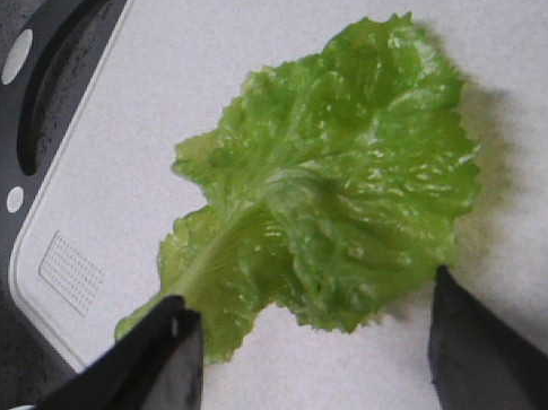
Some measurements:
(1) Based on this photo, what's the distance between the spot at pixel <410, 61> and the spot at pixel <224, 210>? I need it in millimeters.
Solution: about 86 mm
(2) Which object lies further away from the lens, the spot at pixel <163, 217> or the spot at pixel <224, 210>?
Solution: the spot at pixel <163, 217>
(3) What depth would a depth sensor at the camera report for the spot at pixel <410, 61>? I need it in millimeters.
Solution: about 188 mm
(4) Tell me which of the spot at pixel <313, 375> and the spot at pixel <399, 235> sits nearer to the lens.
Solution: the spot at pixel <399, 235>
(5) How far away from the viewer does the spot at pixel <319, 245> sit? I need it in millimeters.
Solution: about 169 mm
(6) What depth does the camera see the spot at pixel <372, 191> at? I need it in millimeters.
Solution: about 170 mm
